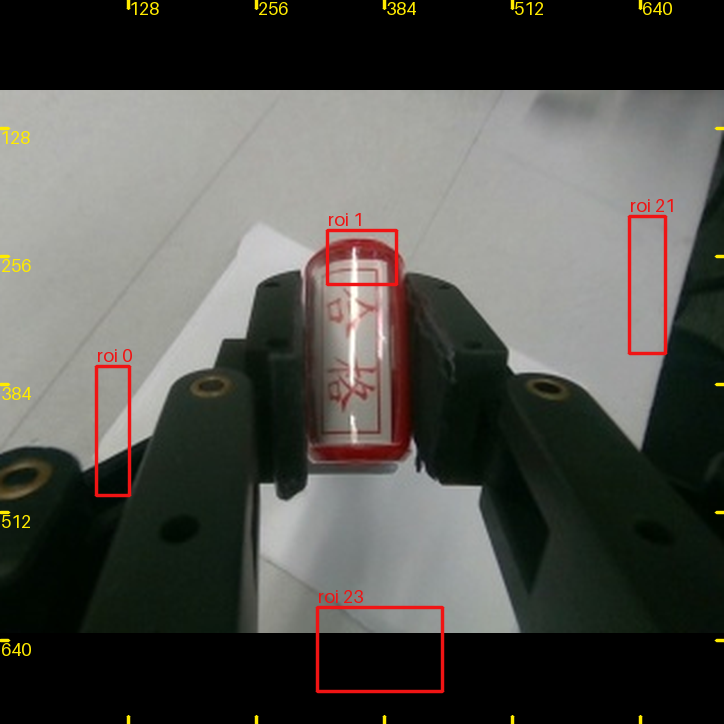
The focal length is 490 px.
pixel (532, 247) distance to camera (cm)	21.8
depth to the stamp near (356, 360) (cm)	10.3
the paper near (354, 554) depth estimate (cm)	16.0
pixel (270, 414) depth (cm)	8.7
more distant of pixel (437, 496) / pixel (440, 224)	pixel (440, 224)
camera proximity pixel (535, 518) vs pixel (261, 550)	pixel (535, 518)
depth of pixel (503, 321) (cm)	20.2
